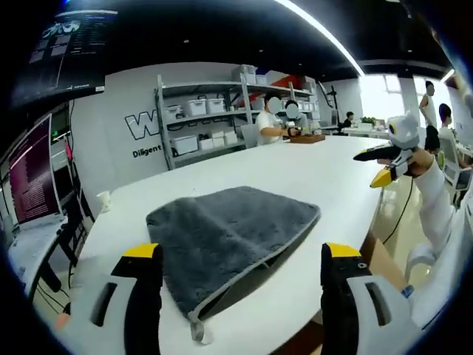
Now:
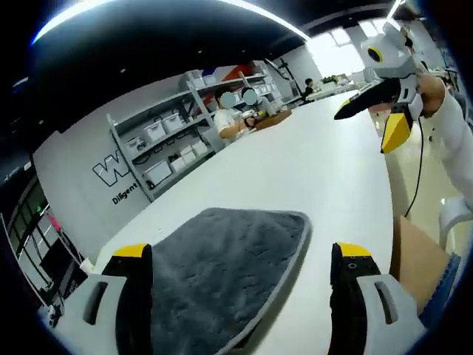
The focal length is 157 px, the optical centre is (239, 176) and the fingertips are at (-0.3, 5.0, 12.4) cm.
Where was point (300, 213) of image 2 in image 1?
[315, 205]
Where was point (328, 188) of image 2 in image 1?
[335, 200]
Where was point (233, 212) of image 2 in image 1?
[265, 193]
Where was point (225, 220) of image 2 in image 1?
[259, 196]
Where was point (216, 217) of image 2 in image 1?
[252, 192]
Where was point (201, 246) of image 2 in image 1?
[241, 206]
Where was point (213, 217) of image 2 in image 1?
[250, 192]
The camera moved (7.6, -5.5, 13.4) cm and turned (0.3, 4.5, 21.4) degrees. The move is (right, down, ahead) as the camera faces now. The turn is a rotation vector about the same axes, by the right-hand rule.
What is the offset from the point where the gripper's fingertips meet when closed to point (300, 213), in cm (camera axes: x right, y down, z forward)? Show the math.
Same point in image 1: (315, 205)
Lens distortion: too large to triangulate
Depth ~ 23.2 cm
Right of the camera ~ 9.9 cm
Down from the camera ~ 5.9 cm
From the fingertips = (right, down, depth) - fingertips = (9.9, 5.9, 23.2) - (-0.3, 5.0, 12.4) = (10.2, 0.9, 10.8) cm
Between the fingers? no
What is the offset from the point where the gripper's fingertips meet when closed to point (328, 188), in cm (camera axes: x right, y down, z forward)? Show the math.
Same point in image 1: (335, 200)
Lens distortion: too large to triangulate
Depth ~ 25.7 cm
Right of the camera ~ 16.6 cm
Down from the camera ~ 2.3 cm
From the fingertips = (right, down, depth) - fingertips = (16.6, 2.3, 25.7) - (-0.3, 5.0, 12.4) = (16.9, -2.7, 13.3) cm
Between the fingers? no
